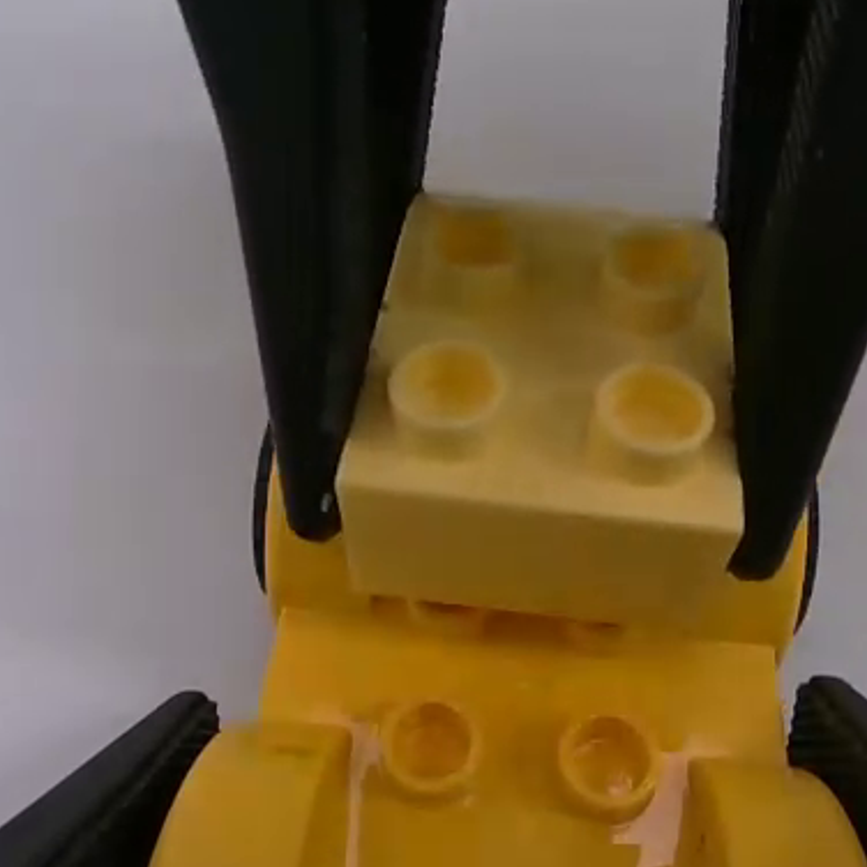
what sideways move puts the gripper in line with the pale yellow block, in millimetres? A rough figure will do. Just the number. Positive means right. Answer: +3
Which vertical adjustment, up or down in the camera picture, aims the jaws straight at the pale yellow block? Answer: up
